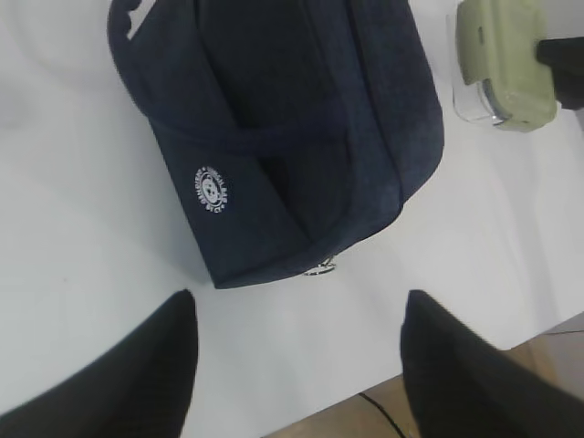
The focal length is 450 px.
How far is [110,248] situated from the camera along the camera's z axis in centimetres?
24.9

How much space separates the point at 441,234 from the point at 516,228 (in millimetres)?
132

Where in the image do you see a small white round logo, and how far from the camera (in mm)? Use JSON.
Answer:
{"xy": [213, 189], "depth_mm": 217}

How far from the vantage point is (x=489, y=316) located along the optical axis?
16.23 inches

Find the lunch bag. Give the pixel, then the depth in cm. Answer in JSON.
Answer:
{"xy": [275, 137], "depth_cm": 16.0}

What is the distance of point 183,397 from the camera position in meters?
0.11

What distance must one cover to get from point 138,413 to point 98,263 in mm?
185

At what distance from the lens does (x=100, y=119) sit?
10.43 inches

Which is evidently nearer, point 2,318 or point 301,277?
point 2,318

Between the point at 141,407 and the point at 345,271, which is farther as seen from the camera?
the point at 345,271

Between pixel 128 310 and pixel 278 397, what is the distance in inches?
4.16

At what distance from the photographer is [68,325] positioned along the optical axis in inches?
9.05

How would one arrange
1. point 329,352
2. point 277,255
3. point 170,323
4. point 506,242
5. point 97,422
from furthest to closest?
point 506,242 > point 329,352 > point 277,255 > point 170,323 > point 97,422

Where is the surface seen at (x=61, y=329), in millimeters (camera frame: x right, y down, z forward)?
(-118, 63, 228)

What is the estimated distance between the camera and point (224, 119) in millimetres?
185

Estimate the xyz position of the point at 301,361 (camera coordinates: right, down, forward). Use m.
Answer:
(0.004, 0.101, 0.291)

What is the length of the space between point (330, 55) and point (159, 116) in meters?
0.12

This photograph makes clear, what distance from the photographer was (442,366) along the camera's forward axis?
9.4 centimetres

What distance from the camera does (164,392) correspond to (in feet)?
0.30
